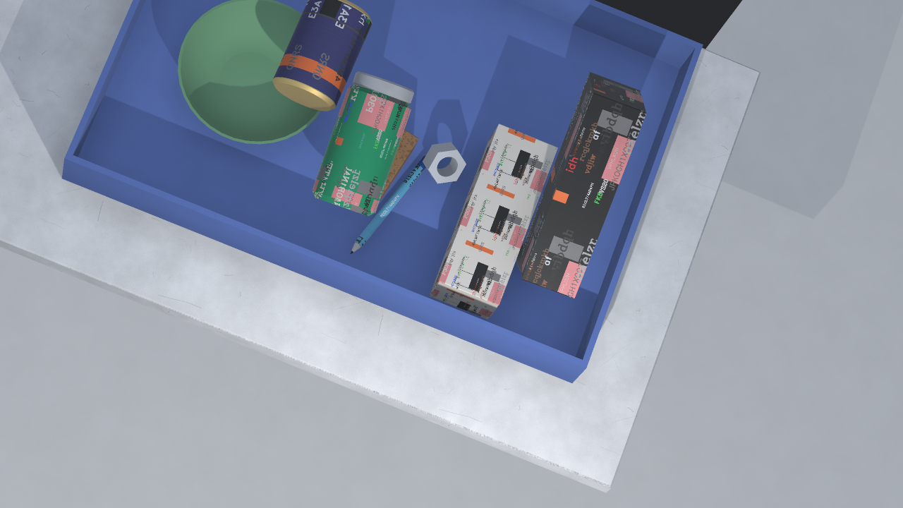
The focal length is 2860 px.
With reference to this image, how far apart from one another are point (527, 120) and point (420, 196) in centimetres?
15.4

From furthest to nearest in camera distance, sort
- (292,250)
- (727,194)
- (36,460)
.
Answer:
(727,194), (36,460), (292,250)

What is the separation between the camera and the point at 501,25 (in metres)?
3.230

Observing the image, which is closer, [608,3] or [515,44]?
[515,44]

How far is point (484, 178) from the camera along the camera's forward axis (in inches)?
122.40

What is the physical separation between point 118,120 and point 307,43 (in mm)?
233

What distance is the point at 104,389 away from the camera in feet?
13.013

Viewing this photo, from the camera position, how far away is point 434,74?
3.201 meters

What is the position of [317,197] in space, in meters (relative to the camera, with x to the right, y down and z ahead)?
(-0.144, -0.060, 3.058)

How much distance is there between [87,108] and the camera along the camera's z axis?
3049mm

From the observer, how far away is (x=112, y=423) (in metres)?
3.956

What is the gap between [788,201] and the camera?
420.9cm

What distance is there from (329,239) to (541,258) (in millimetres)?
280

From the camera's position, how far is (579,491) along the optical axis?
13.257 feet

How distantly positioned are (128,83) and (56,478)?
946 mm

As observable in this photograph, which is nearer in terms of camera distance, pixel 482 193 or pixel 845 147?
pixel 482 193

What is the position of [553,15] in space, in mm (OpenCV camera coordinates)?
(116, -270, 3241)
